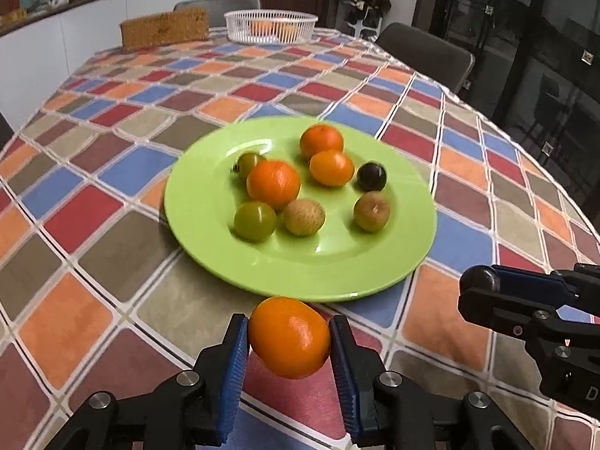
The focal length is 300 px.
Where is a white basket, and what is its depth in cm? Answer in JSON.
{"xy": [247, 26], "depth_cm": 61.8}
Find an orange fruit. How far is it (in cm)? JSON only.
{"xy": [287, 334], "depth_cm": 10.4}
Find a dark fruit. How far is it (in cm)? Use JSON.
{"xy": [371, 176], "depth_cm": 24.4}
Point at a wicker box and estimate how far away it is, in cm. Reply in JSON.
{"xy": [187, 24], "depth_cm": 62.6}
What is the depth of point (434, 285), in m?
0.202
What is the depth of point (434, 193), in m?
0.274
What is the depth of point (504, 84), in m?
1.060
